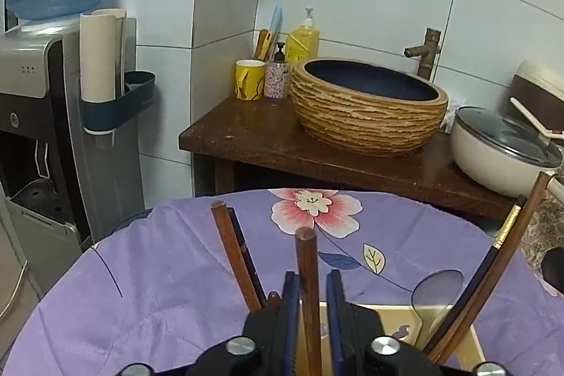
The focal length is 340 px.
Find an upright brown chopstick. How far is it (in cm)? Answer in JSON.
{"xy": [307, 263], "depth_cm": 12.0}
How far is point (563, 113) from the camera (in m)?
0.727
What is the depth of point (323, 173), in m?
0.697
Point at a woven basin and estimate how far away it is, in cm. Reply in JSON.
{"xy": [366, 112], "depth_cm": 65.3}
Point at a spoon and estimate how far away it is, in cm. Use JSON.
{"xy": [433, 291], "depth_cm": 20.1}
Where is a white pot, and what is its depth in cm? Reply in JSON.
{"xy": [506, 151], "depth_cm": 60.9}
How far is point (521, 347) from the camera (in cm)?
34.2
